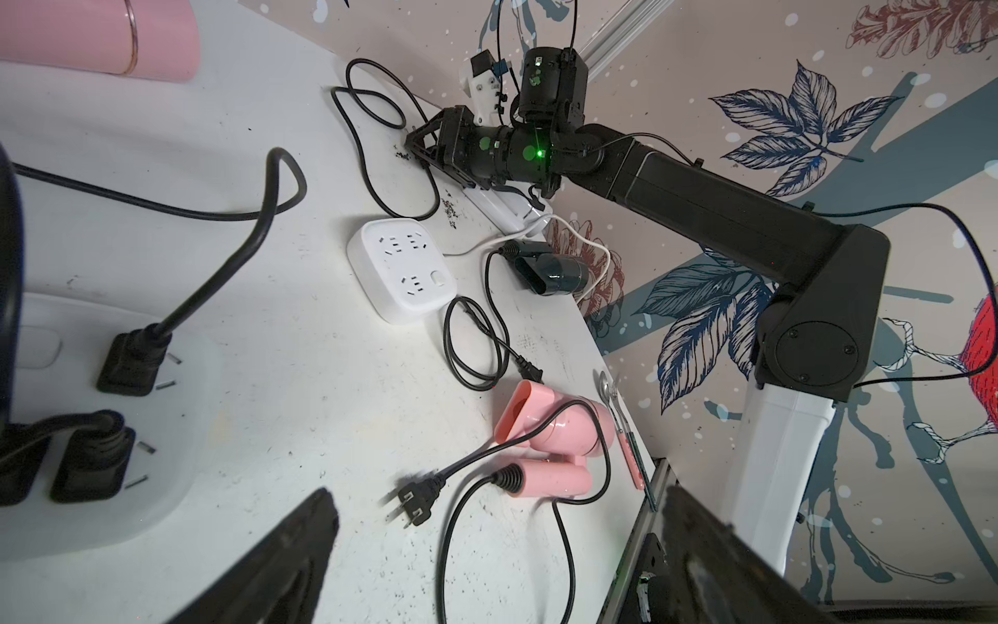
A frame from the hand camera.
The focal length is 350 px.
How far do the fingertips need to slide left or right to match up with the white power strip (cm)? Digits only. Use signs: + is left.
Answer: 9.1
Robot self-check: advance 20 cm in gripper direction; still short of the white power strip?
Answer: yep
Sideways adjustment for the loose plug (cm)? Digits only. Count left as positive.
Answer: 6.3
